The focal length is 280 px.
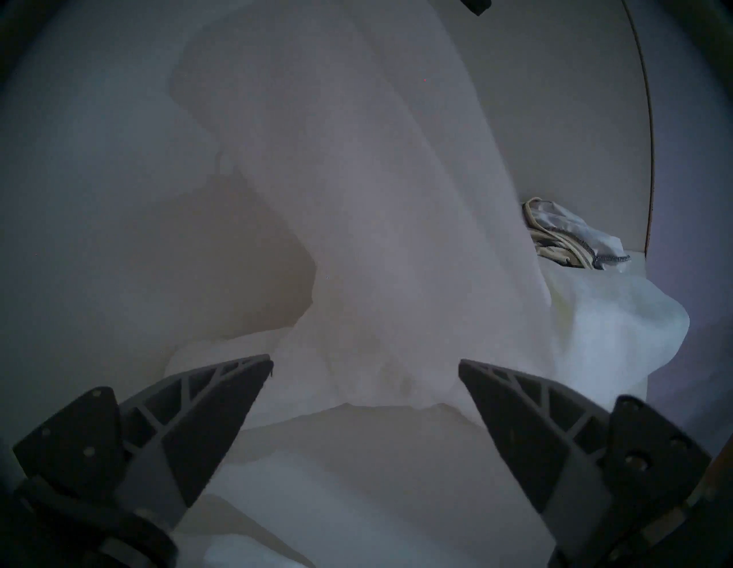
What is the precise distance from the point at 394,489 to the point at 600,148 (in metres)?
0.619

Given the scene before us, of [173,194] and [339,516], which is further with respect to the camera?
[173,194]

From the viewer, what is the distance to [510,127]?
20.46 inches

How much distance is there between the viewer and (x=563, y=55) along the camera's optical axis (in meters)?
0.388

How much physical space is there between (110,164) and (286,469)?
414 millimetres

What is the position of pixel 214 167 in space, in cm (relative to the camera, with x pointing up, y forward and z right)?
(17.1, 38.8, -22.2)

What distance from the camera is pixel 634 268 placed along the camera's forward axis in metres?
0.398

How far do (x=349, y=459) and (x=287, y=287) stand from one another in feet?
1.076

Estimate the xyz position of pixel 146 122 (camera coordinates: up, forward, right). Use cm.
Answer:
(21.2, 31.0, -28.8)

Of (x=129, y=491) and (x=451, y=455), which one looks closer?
(x=129, y=491)

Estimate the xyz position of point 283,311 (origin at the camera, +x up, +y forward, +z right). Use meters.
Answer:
(-0.054, 0.510, -0.149)

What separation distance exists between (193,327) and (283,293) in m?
0.160

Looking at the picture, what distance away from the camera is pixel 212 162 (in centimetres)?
38.5

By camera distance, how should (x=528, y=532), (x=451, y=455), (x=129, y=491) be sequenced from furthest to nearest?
(x=451, y=455)
(x=528, y=532)
(x=129, y=491)

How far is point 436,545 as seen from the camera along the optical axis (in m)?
0.168

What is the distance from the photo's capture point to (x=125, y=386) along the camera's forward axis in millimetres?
336

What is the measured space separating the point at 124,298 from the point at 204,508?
0.276m

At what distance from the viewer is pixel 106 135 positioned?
27.7 centimetres

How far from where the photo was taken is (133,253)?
1.079 ft

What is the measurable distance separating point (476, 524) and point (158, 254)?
0.461 metres

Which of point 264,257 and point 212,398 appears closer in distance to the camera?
point 212,398

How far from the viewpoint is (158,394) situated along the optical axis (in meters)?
0.068

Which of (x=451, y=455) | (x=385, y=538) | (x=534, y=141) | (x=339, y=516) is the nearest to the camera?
(x=385, y=538)
